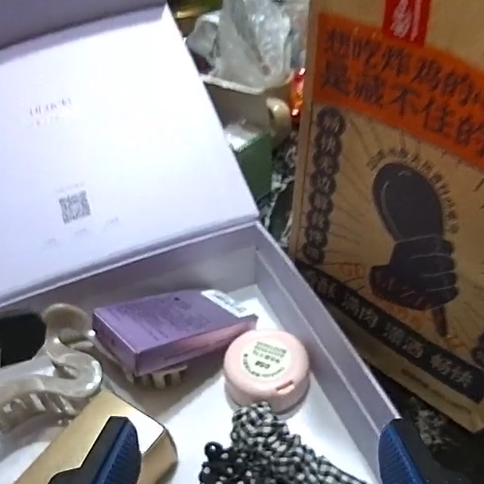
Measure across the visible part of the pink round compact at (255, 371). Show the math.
Physical span ≈ 4.8 cm
Endpoints: (224, 371), (309, 371)
Apparent span = 309 − 224 = 85 px
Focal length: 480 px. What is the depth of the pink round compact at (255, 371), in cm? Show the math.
Depth = focal length × physical span / apparent span = 480 × 4.8 / 85 = 27.1 cm
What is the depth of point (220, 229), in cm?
30.0
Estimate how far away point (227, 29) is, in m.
0.387
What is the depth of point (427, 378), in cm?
26.2
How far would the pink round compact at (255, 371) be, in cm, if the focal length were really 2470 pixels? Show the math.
Depth = focal length × physical span / apparent span = 2470 × 4.8 / 85 = 139.5 cm
